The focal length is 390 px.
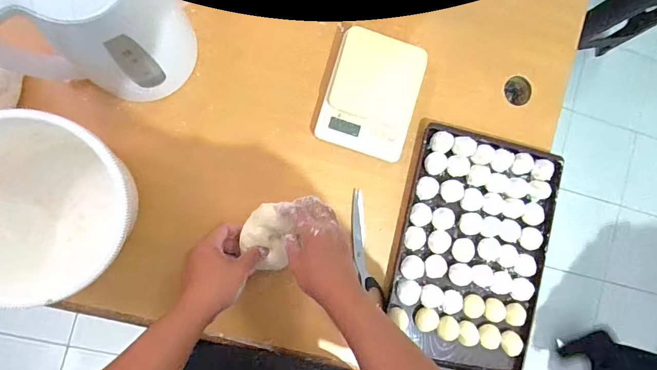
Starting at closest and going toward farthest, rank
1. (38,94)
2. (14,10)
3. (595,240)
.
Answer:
1. (14,10)
2. (38,94)
3. (595,240)

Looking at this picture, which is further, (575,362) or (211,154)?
(575,362)

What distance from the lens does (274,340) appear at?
574 millimetres

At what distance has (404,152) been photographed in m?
0.615

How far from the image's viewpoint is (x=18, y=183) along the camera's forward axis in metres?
0.498

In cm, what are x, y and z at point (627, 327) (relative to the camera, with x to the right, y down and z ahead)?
(111.4, 52.9, 144.9)

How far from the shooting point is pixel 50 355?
123.6 cm

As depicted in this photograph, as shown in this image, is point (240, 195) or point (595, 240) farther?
point (595, 240)

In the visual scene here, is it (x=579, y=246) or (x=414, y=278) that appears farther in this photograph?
(x=579, y=246)

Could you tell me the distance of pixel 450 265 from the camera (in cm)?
61.3

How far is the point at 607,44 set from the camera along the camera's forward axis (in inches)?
56.61

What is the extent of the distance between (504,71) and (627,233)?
119.7cm

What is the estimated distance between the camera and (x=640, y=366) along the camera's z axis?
138.1 cm

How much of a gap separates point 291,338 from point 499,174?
1.352 feet

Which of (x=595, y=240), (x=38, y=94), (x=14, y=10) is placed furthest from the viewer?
(x=595, y=240)

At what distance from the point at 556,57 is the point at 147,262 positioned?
719 millimetres

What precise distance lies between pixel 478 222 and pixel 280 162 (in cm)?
32.8

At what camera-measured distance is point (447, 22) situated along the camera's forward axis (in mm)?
664

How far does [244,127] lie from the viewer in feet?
1.896

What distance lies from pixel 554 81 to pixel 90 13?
25.88 inches

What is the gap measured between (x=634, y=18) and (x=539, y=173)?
1.100 meters

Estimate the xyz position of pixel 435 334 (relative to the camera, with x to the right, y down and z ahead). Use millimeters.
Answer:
(171, 240, 624)

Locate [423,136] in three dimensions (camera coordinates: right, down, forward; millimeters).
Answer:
(150, -77, 617)
